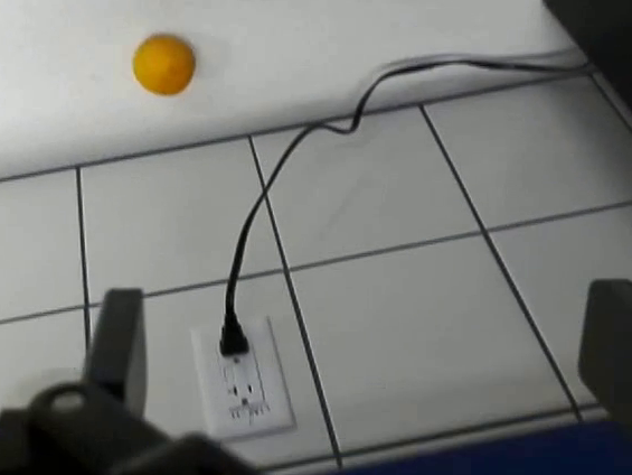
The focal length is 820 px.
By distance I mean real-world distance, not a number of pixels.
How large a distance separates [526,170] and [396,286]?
0.682ft

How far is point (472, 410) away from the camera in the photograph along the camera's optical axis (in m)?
0.68

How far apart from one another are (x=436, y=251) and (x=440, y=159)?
13.2cm

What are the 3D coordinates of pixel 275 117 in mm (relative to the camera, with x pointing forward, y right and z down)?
(921, -47, -135)

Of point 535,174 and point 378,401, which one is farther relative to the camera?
point 535,174

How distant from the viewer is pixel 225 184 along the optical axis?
878mm

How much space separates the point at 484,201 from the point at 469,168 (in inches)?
1.89

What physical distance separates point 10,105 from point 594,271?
59.6cm

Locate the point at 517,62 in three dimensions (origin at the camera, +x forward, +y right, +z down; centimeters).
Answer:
(93.7, 21.7, -19.3)

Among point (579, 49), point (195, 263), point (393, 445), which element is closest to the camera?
point (393, 445)

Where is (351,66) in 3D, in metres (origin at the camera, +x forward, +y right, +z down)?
(0.892, 0.036, -0.183)

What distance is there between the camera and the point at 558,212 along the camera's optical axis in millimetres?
832

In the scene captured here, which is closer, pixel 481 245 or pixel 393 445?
pixel 393 445

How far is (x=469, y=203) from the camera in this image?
84.5cm

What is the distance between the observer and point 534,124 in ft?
3.03

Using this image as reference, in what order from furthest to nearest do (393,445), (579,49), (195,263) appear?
1. (579,49)
2. (195,263)
3. (393,445)

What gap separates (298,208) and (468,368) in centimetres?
24.1

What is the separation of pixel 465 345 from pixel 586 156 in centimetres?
28.3

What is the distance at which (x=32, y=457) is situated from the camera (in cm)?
10.8

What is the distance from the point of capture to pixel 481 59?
0.92 meters

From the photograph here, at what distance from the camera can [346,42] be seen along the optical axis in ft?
2.85

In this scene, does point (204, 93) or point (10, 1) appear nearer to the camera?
point (10, 1)

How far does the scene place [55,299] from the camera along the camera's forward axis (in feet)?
2.54
